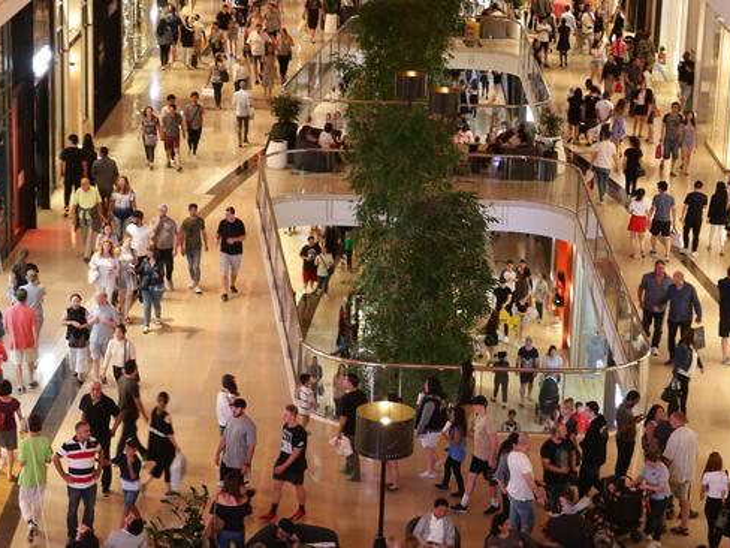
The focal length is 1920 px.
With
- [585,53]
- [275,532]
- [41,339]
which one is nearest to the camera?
[275,532]

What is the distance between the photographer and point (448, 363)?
863 inches

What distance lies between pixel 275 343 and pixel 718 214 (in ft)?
26.2

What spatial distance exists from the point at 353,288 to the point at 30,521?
289 inches

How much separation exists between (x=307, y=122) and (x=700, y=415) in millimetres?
12922

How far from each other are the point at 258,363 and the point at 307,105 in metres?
11.6

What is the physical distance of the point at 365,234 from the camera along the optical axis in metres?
22.7

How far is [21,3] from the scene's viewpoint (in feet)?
82.9

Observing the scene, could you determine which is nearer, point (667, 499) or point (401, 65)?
point (667, 499)

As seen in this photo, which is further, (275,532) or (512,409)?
(512,409)

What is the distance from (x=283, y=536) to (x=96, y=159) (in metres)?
14.0

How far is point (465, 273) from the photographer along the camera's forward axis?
22.2m

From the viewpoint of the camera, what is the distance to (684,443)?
18.3 meters

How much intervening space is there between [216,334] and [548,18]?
2479 cm

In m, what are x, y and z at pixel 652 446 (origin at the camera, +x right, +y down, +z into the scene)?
(2.76, 1.66, 18.40)

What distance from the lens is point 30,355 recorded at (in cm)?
2173

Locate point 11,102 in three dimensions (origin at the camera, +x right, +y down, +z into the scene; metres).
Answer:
(-5.17, -2.50, 28.08)

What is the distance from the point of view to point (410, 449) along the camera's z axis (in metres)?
16.4

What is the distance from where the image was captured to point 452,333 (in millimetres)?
22091

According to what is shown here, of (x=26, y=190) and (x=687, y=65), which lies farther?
(x=687, y=65)

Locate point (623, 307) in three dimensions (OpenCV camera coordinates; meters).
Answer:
(3.06, 0.40, 22.72)

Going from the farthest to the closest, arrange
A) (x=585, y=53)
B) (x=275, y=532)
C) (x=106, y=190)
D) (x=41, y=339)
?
(x=585, y=53)
(x=106, y=190)
(x=41, y=339)
(x=275, y=532)

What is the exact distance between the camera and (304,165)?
95.1 feet
